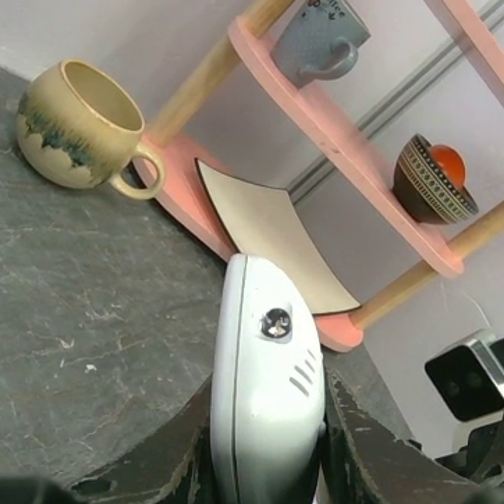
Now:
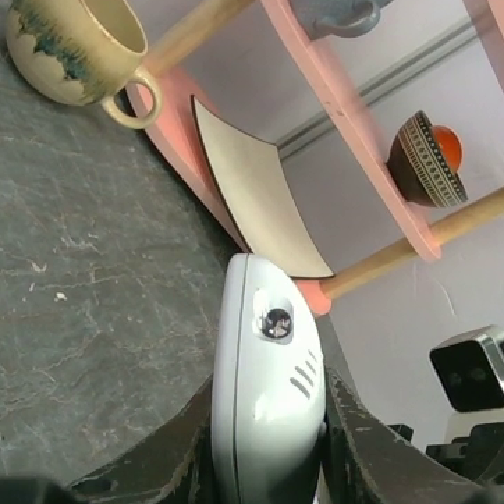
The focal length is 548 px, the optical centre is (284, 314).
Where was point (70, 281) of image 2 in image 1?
[98, 352]
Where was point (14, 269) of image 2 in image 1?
[44, 349]
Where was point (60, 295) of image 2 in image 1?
[90, 367]
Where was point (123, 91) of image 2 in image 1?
[130, 166]
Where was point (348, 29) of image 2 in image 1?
[330, 72]
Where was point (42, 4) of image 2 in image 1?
[44, 105]
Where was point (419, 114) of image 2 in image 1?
[415, 138]
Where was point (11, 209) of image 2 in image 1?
[36, 293]
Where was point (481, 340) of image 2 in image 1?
moved
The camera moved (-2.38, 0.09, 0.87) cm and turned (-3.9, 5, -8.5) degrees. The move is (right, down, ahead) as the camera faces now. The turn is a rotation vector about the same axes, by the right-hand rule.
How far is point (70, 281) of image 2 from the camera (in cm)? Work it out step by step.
In image 1: (98, 352)
Lens distortion: small
Corrected for the turn = (98, 352) rotated by (3.9, -5, 8.5) degrees = (42, 283)
Disparity in x = 42 - 70 = -28 px
Pixels from centre = 42 - 284 = -242 px
Depth = (focal length × move right - pixels from centre × move ahead) / disparity = (548 × (-2.38) - (-242) × 0.87) / (-28) = (-1304.24 - (-210.54)) / (-28) = -1093.7 / (-28) = 39.1 cm
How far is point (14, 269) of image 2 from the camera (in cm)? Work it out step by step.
In image 1: (44, 349)
Lens distortion: small
Corrected for the turn = (44, 349) rotated by (3.9, -5, 8.5) degrees = (-15, 271)
Disparity in x = -15 - 14 = -29 px
Pixels from centre = -15 - 284 = -299 px
Depth = (focal length × move right - pixels from centre × move ahead) / disparity = (548 × (-2.38) - (-299) × 0.87) / (-29) = (-1304.24 - (-260.13)) / (-29) = -1044.11 / (-29) = 36.0 cm
